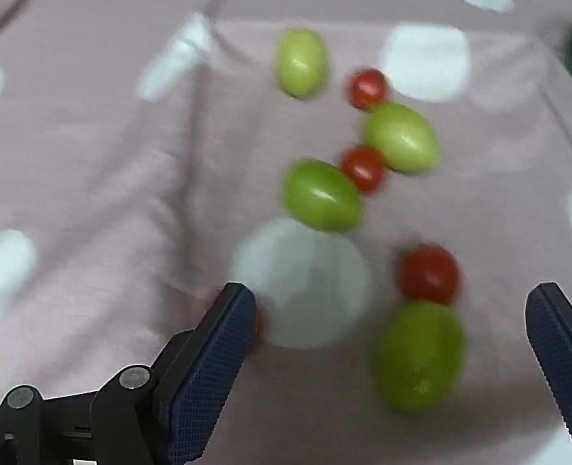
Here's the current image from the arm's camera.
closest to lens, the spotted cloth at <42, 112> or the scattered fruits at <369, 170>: The scattered fruits
